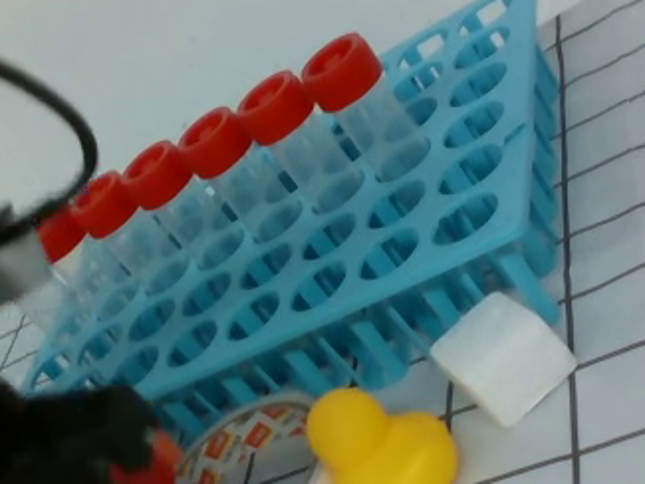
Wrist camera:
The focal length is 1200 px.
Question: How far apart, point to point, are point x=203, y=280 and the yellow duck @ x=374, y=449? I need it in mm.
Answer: I'd say 137 mm.

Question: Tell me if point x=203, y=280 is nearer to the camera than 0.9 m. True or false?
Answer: true

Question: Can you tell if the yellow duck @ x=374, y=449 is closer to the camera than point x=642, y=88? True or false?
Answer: true

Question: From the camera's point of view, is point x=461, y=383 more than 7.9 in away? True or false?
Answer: true

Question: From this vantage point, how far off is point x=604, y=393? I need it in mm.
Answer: That's 393 mm.

